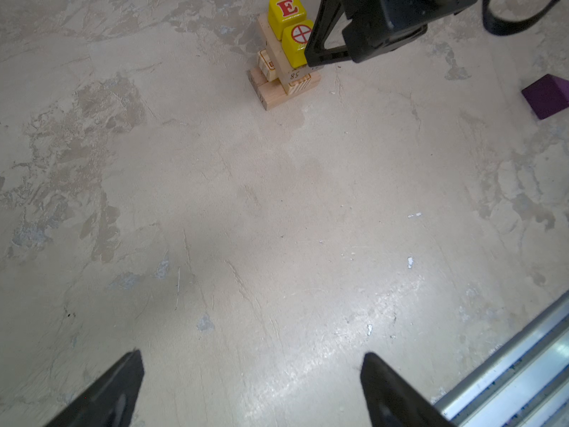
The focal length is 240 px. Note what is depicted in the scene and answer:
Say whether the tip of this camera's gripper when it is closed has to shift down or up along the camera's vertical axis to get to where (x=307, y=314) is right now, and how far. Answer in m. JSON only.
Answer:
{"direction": "down", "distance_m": 0.050}

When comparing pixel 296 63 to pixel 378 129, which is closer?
pixel 296 63

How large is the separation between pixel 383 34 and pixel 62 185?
33.3 centimetres

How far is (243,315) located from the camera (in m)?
0.248

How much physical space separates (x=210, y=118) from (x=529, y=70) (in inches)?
16.35

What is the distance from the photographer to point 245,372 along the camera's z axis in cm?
23.9

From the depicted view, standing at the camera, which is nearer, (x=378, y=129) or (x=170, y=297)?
(x=170, y=297)

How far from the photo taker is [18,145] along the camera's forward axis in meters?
0.244

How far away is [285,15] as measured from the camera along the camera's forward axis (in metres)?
0.228

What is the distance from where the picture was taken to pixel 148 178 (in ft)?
0.849

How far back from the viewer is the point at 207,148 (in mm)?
275

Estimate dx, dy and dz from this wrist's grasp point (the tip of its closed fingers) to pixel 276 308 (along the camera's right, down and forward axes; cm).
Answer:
(0.3, 4.5, 15.9)

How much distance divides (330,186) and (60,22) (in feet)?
1.365

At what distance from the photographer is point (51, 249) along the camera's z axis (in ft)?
0.757

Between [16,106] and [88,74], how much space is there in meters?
0.095

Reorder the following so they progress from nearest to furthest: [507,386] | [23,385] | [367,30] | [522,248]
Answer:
[367,30] → [23,385] → [507,386] → [522,248]

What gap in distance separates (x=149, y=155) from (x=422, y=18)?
269 millimetres

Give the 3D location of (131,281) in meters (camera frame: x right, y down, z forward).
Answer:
(-0.164, 0.068, 0.237)

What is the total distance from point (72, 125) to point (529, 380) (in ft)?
1.831

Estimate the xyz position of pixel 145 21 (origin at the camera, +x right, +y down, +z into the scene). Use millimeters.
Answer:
(-189, -245, 296)

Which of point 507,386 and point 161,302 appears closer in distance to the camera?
point 161,302

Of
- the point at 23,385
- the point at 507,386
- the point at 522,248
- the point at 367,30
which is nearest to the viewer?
the point at 367,30

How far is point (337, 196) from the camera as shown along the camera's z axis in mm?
285

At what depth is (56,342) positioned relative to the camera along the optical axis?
21.7 cm

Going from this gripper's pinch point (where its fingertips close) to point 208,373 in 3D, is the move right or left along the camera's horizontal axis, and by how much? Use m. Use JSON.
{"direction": "left", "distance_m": 0.063}

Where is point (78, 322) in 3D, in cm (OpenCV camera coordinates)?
(-21.3, 10.6, 22.3)

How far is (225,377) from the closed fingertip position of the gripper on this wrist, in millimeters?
181
